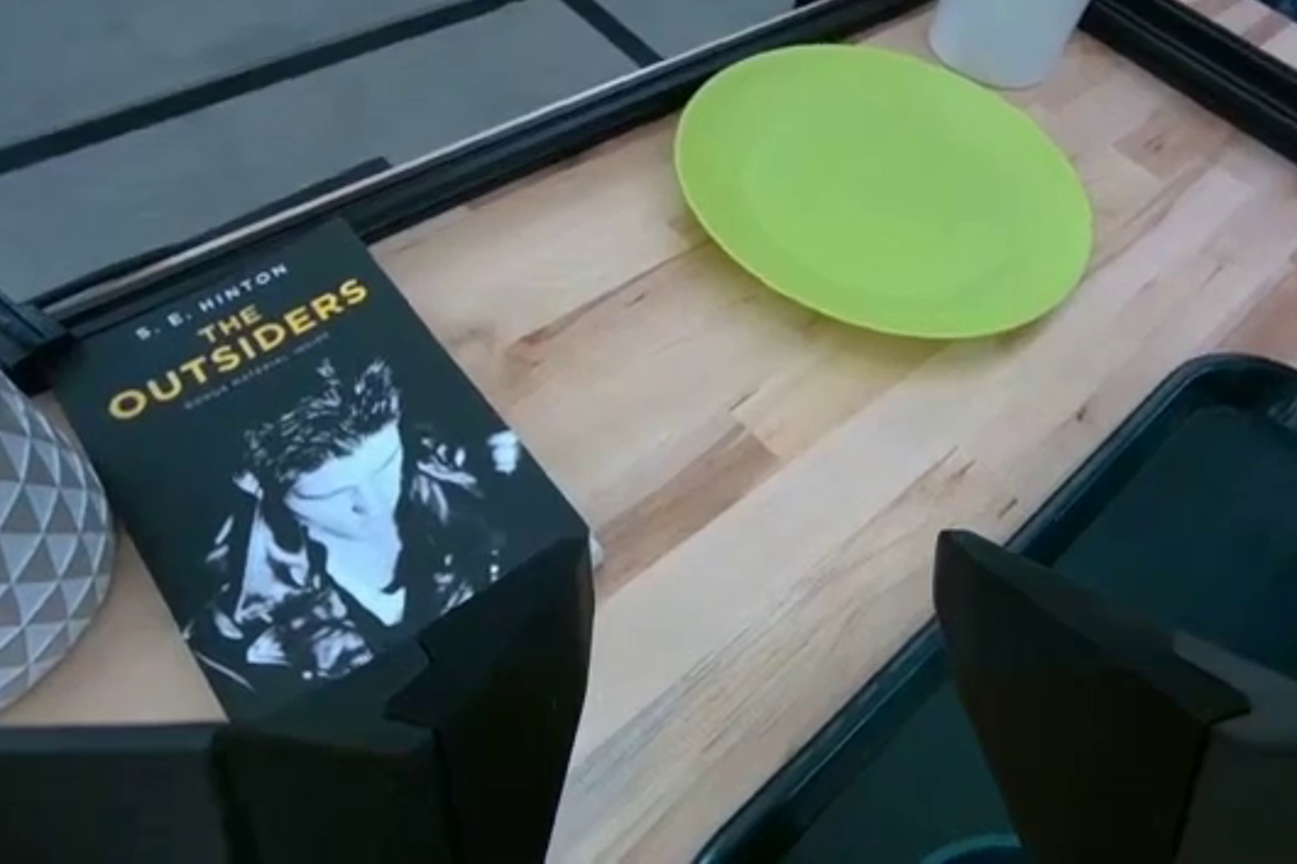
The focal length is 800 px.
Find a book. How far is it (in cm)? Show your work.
Location: (331, 493)
Edges: (138, 549), (463, 372)
Size in the image = √((463 − 138)² + (549 − 372)²) = 370 px
True size ≈ 14.4 cm
Distance from the camera = focal length × true size / size in the image = 800 × 14.4 / 370 = 31.1 cm
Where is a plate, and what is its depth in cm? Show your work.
Location: (882, 189)
Edges: (682, 124), (1088, 259)
Size in the image = √((1088 − 682)² + (259 − 124)²) = 428 px
True size ≈ 25.4 cm
Distance from the camera = focal length × true size / size in the image = 800 × 25.4 / 428 = 47.5 cm
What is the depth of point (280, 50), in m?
2.044
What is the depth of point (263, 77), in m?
1.981
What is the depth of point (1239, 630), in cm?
36.2
